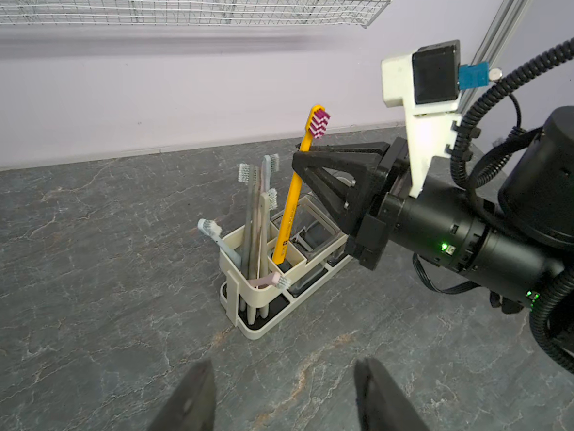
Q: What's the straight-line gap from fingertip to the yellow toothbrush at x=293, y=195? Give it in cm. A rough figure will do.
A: I'd put it at 23 centimeters.
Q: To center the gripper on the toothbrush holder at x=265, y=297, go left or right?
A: Confirmed: left.
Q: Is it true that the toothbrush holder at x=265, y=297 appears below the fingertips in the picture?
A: No.
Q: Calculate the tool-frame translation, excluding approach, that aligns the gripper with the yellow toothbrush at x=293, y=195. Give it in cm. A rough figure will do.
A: You'd move 1 centimeter to the right and 5 centimeters down.
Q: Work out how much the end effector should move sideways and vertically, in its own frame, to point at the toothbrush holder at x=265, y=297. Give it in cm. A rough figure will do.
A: To center the toothbrush holder at x=265, y=297 on the tool axis, the gripper moves 2 centimeters left and 16 centimeters down.
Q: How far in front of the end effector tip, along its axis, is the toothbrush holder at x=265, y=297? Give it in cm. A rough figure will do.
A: 20 centimeters ahead.
